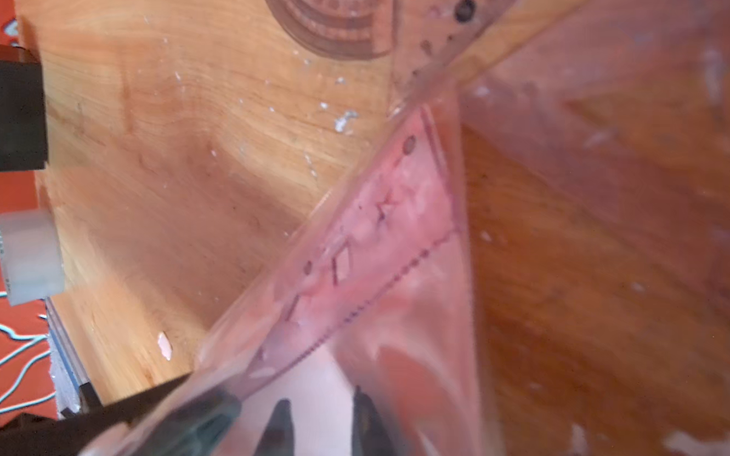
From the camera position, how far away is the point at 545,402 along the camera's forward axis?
83mm

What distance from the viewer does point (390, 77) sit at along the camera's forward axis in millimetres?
91

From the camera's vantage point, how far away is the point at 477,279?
3.43 inches

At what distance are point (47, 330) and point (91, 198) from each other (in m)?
0.40

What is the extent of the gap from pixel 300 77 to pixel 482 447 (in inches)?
4.11

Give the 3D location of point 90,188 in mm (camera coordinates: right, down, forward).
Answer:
(-215, -29, 265)

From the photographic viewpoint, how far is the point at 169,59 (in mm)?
157

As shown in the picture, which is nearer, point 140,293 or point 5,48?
point 140,293

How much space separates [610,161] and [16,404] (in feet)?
2.54

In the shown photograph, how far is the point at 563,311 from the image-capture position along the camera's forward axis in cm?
7.8

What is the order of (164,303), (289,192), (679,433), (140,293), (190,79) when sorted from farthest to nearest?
(140,293), (164,303), (190,79), (289,192), (679,433)

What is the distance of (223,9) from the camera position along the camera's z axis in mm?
127

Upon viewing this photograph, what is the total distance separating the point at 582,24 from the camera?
0.07 meters

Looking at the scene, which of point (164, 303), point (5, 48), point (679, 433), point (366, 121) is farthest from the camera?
point (5, 48)

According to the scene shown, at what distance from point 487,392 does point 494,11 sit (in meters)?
0.08

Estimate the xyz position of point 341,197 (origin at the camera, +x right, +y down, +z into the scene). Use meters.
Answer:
(-0.007, -0.008, 0.106)

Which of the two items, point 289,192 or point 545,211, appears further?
point 289,192

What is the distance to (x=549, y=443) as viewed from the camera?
0.08m

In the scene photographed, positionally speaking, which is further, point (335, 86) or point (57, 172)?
point (57, 172)

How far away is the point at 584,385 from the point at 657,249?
28 millimetres

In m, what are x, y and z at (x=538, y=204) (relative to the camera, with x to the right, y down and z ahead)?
(0.034, -0.005, 0.077)

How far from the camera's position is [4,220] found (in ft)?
1.15

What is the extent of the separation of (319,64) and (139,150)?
0.483 feet
